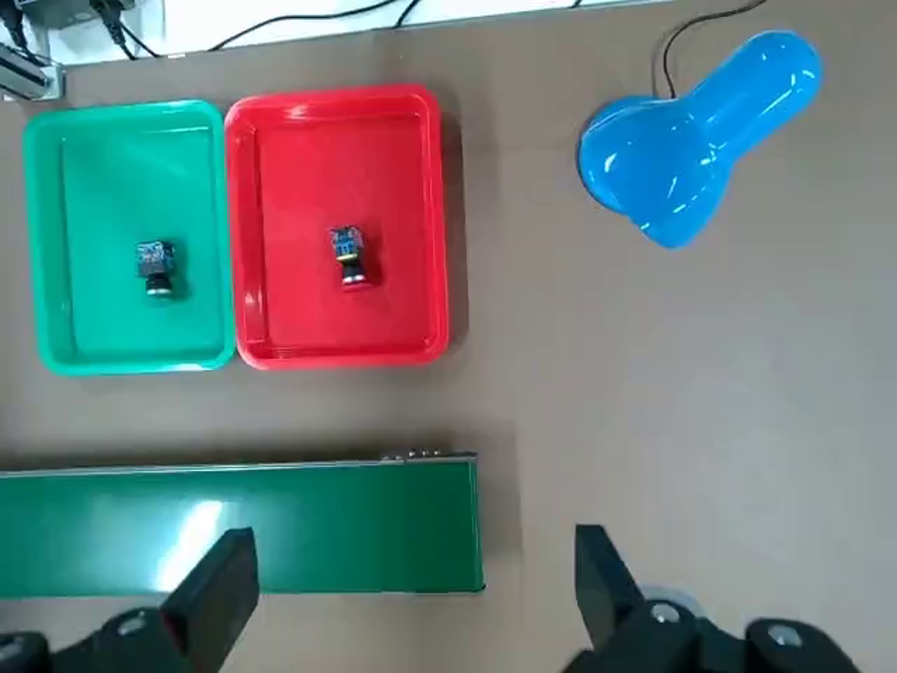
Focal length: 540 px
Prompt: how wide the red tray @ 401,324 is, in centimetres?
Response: From the image, the width of the red tray @ 401,324 is estimated at 26.3 centimetres.

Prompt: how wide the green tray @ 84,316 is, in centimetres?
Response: From the image, the width of the green tray @ 84,316 is estimated at 26.2 centimetres.

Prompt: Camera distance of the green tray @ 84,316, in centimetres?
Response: From where the picture was taken, the green tray @ 84,316 is about 71.1 centimetres away.

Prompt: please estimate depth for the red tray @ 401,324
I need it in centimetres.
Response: The camera sees the red tray @ 401,324 at a depth of 67.7 centimetres.

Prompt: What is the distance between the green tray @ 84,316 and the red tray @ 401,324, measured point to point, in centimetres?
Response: The green tray @ 84,316 and the red tray @ 401,324 sit about 42.4 centimetres from each other.

